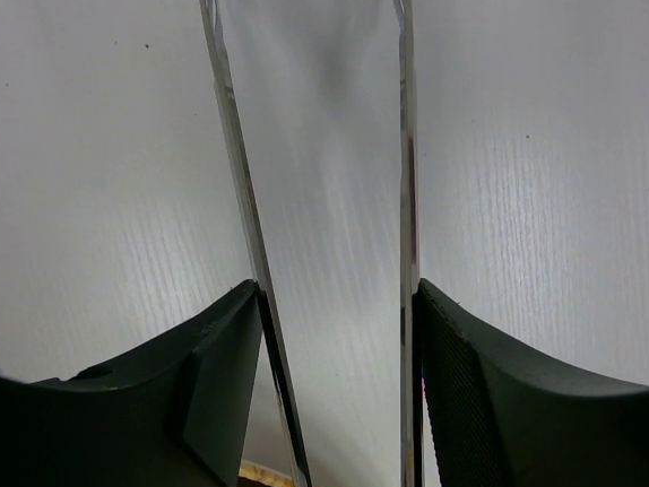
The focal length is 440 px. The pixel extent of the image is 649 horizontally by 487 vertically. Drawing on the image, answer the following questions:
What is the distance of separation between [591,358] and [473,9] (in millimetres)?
185

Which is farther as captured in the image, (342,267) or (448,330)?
(342,267)

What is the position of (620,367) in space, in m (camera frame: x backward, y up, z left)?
(-0.230, -0.066, -0.156)

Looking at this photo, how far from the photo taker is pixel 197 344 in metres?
0.09

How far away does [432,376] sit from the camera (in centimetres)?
11.9

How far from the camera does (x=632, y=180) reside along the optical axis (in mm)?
207

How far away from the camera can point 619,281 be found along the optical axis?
21.9 cm

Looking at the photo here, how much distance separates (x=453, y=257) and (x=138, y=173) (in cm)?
16.3

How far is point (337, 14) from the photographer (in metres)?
0.20

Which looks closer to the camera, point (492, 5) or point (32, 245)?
point (492, 5)

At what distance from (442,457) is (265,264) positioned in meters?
0.14

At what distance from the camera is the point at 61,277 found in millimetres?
234

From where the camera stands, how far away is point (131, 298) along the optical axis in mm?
235

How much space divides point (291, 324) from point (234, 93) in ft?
0.39

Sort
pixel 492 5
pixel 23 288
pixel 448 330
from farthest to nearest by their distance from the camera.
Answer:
pixel 23 288 > pixel 492 5 > pixel 448 330

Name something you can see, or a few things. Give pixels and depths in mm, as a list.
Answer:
- table [553,131]: 204 mm

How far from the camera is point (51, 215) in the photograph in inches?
8.92

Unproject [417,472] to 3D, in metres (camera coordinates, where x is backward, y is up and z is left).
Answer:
(-0.249, -0.129, -0.053)
